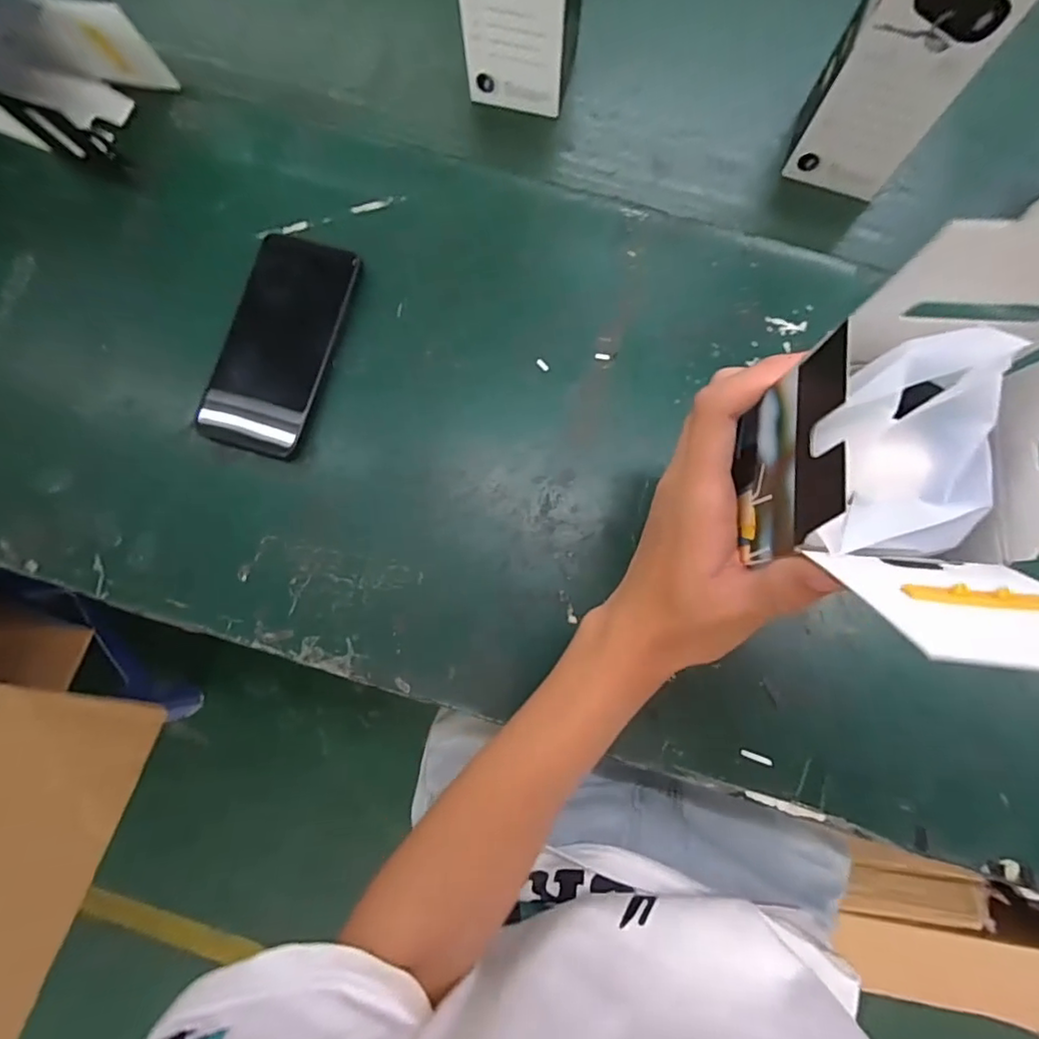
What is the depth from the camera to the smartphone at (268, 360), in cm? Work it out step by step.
Opposite edges: (318, 243), (240, 448)
Physical size across the view ≈ 16.3 cm
Size in pixels = √((318 − 240)² + (448 − 243)²) = 219 px
Focal length ≈ 560 px
Depth = focal length × physical size / size in pixels = 560 × 16.3 / 219 = 41.7 cm
